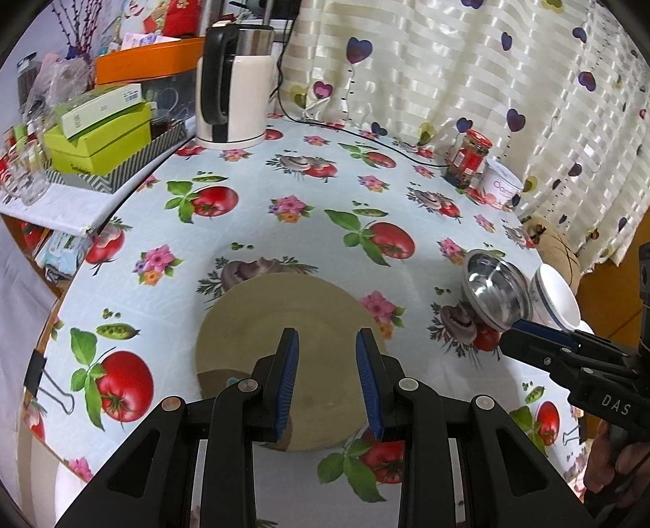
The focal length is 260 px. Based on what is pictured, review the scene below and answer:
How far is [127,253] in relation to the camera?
236 millimetres

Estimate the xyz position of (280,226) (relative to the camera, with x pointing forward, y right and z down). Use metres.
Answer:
(0.310, -0.054, -0.046)

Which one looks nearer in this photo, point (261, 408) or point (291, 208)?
point (261, 408)

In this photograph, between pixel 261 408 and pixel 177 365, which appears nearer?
pixel 261 408

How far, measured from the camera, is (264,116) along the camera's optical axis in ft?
1.379

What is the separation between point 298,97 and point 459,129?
393mm

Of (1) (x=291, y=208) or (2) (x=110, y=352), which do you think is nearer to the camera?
(2) (x=110, y=352)

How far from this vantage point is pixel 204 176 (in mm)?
347

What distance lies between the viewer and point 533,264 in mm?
402

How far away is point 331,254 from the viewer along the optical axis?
0.297 meters

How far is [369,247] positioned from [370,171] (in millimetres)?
203

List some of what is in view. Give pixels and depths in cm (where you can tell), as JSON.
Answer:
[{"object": "steel bowl", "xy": [495, 291], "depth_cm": 31.1}, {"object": "binder clip", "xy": [34, 373]}, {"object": "cream kettle", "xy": [234, 83], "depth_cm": 32.0}, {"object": "tomato-print tablecloth", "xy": [284, 192], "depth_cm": 35.4}, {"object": "red-lidded jar", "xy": [468, 158], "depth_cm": 45.6}, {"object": "yogurt tub", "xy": [502, 185], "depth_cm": 46.0}]

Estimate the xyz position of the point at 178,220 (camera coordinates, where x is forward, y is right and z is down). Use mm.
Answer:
(283, -184, -55)

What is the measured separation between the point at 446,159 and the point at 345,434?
682mm

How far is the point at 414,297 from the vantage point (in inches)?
11.05

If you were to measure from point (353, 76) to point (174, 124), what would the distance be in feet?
1.297

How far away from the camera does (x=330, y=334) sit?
210 mm

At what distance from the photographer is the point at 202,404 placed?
7.1 cm
